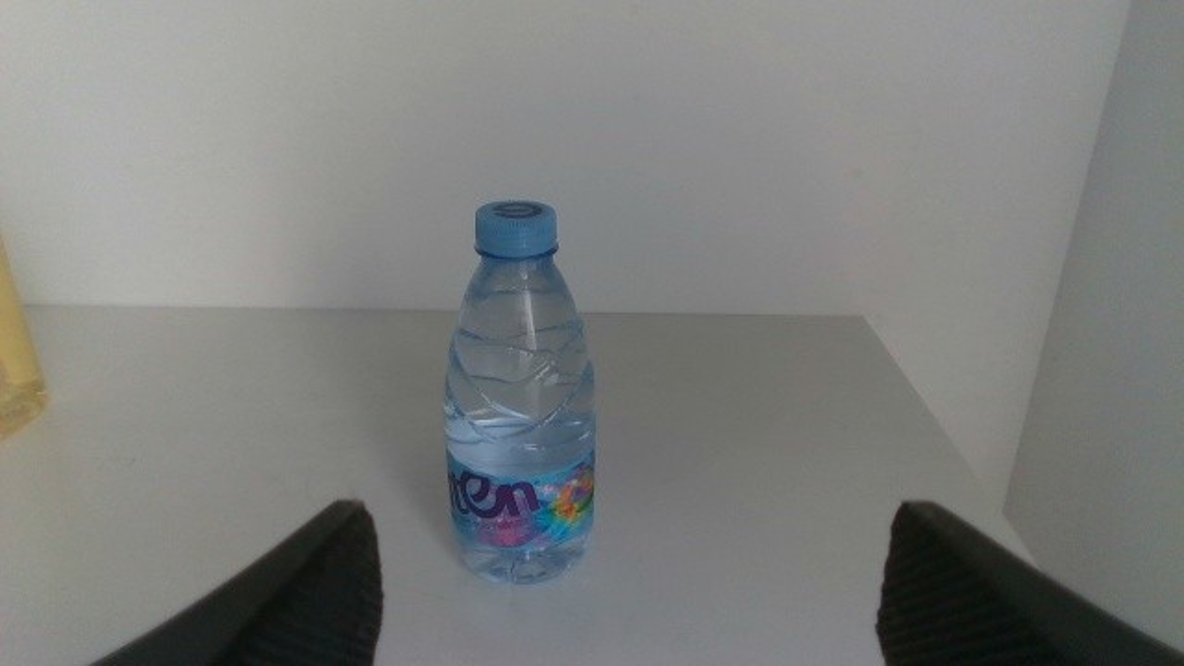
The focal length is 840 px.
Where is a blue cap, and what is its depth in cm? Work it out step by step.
Position in the image: (515, 222)
Edge pixels: (476, 229), (555, 229)
Size in pixels = 555 - 476 = 79 px
Actual size: about 3.1 cm
Depth = focal length * actual size / size in pixels = 840 * 3.1 / 79 = 33.0 cm
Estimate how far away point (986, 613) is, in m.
0.091
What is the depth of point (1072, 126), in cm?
59.8
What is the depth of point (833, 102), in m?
0.590
